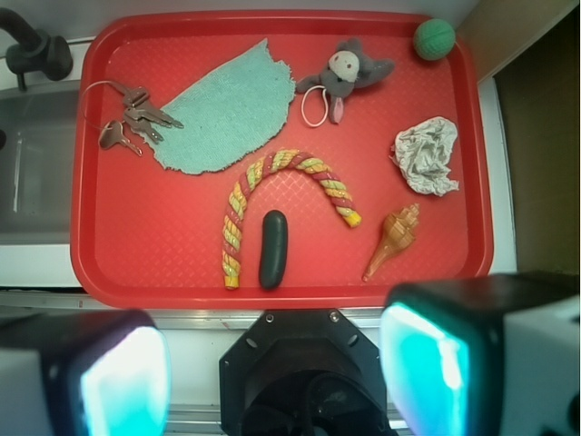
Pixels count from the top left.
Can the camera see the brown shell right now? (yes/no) Yes.
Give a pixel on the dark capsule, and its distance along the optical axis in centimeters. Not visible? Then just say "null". (272, 247), 28.6 centimetres
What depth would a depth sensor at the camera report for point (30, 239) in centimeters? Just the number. 30.8
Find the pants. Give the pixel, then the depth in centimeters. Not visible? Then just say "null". null
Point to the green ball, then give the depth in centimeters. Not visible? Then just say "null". (435, 38), 29.7 centimetres
